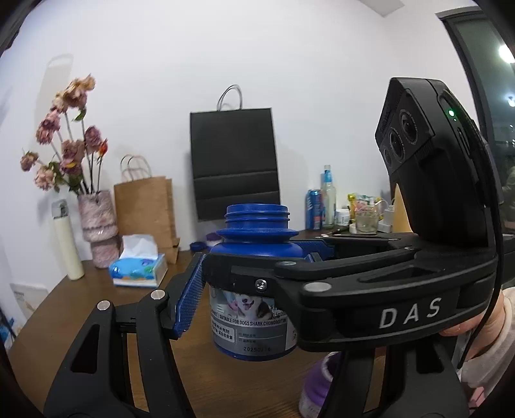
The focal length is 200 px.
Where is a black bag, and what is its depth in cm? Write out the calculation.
Position in the image: (234, 164)
Edges: (191, 155), (274, 147)
Size in pixels = √((274 − 191)² + (155 − 147)²) = 83 px
Real size ≈ 24.6 cm
Depth = focal length × real size ÷ size in pixels = 200 × 24.6 ÷ 83 = 59.3 cm
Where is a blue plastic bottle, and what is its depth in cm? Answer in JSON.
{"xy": [254, 244], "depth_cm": 10.9}
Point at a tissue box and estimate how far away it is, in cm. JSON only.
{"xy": [138, 270], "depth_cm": 39.0}
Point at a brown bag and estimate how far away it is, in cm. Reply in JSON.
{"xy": [145, 212], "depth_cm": 53.3}
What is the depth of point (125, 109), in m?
0.52
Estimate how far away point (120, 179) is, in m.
0.55
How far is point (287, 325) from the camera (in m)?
0.10
